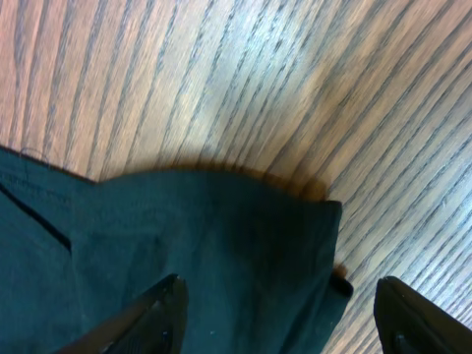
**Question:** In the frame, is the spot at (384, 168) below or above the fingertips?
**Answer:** above

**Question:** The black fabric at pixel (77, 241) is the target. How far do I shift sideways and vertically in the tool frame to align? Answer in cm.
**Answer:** 10.3 cm left and 2.6 cm down

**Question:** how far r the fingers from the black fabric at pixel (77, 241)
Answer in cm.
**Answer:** approx. 12.1 cm

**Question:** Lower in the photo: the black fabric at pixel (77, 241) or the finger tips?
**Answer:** the finger tips

